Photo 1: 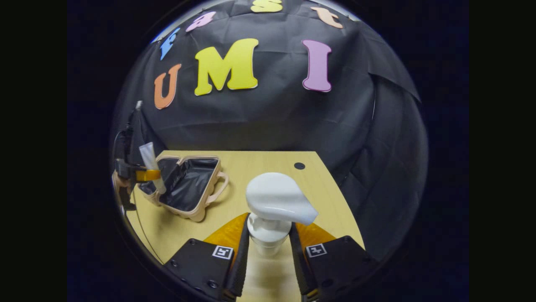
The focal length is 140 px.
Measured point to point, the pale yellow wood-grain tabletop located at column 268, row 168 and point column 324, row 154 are 16.7 inches apart.
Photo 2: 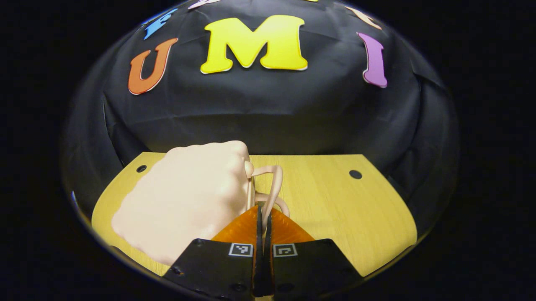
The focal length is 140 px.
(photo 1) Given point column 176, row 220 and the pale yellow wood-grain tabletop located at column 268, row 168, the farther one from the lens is the pale yellow wood-grain tabletop located at column 268, row 168.
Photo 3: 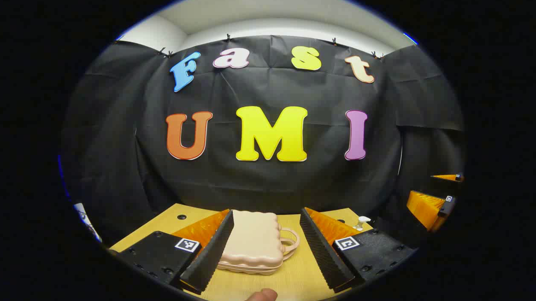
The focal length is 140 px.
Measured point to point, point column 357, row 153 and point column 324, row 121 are 10.0 inches apart.
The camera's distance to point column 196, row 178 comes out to 23.3 inches.
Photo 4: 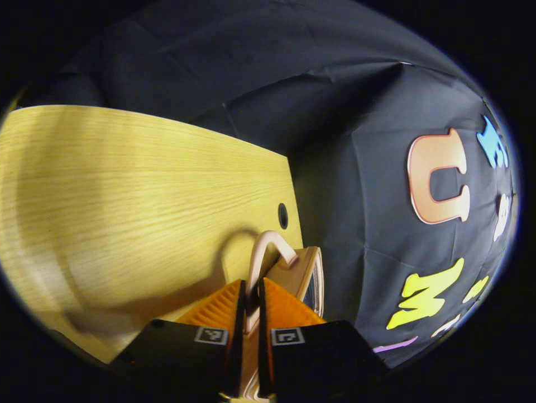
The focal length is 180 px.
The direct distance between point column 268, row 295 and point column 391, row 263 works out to 17.5 inches.
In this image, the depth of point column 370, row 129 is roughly 13.3 inches.
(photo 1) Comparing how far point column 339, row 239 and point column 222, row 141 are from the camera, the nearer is point column 339, row 239.
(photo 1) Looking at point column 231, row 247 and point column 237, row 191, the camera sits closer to point column 231, row 247.
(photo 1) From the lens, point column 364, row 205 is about 30.8 inches away.
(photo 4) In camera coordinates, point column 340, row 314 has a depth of 17.6 inches.
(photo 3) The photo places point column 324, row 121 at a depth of 23.3 inches.
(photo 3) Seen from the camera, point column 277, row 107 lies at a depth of 23.2 inches.
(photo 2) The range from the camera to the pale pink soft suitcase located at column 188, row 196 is 4.4 inches.
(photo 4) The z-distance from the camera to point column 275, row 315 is 3.3 inches.
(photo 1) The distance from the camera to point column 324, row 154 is 33.0 inches.
